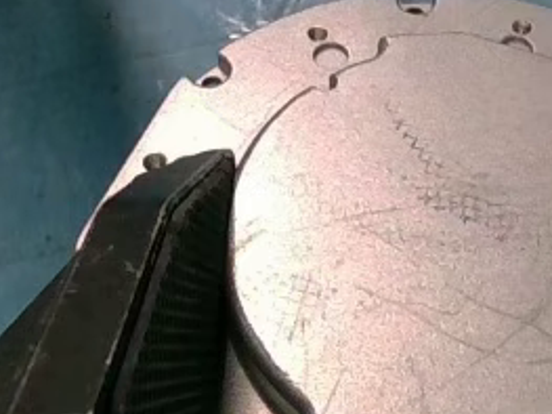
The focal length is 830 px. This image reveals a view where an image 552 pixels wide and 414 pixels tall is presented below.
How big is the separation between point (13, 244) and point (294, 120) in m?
0.070

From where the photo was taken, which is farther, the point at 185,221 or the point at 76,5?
the point at 76,5

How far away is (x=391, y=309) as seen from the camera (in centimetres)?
8.9

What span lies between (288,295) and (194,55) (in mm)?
97

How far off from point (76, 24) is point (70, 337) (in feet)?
0.429

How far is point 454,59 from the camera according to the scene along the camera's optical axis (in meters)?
0.108

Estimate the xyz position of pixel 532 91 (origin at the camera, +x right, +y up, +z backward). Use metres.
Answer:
(0.033, 0.015, -0.104)

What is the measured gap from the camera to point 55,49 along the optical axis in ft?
0.601

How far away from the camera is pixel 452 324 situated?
87 millimetres

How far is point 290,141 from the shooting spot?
103 millimetres

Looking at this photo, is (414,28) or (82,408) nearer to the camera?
(82,408)

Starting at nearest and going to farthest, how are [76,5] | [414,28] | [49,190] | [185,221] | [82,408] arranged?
[82,408]
[185,221]
[414,28]
[49,190]
[76,5]

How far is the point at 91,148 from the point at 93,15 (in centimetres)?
3.9

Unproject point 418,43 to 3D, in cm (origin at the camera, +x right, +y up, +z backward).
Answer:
(1.9, 2.2, -11.0)

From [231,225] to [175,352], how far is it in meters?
0.021

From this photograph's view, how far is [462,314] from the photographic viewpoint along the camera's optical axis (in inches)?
3.46

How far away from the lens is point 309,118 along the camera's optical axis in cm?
10.4

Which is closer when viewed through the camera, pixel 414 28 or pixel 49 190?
pixel 414 28

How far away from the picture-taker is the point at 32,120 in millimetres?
171

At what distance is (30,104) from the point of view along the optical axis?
0.174m

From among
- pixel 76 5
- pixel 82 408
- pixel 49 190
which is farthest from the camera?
pixel 76 5

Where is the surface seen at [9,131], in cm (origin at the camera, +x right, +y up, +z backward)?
(-5.2, 1.5, -16.9)
